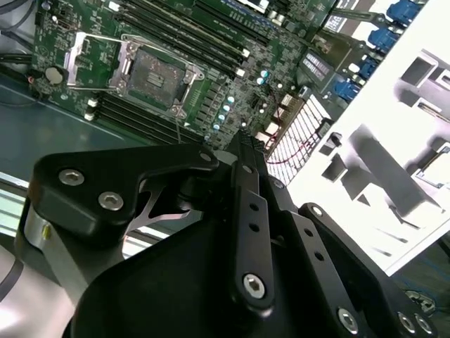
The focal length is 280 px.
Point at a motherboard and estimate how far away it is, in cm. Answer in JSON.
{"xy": [164, 72], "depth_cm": 33.1}
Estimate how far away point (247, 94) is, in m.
0.344
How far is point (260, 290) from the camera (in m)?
0.063
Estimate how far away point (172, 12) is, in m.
0.298
